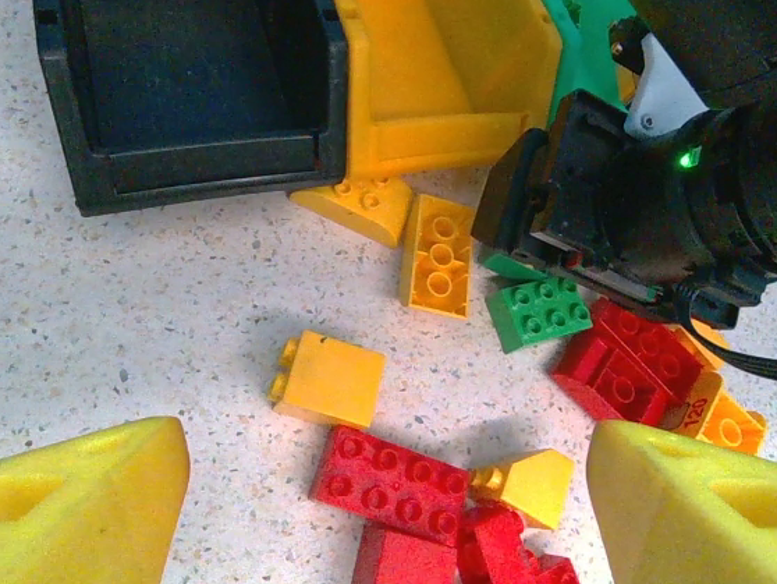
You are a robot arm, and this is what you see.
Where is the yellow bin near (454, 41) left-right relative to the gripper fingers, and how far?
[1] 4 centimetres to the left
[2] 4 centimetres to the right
[2] 4 centimetres to the right
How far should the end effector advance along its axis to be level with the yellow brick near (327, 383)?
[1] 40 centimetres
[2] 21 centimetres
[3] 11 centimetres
[3] 11 centimetres
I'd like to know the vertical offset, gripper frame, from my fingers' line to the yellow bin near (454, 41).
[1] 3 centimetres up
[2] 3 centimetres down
[1] 3 centimetres up
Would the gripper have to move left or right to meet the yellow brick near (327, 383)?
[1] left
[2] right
[1] left
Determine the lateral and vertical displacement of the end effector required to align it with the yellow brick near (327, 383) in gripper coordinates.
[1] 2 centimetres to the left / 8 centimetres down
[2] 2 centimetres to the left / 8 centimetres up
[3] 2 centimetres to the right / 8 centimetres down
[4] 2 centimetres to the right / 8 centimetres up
[1] 2 centimetres to the left / 8 centimetres down
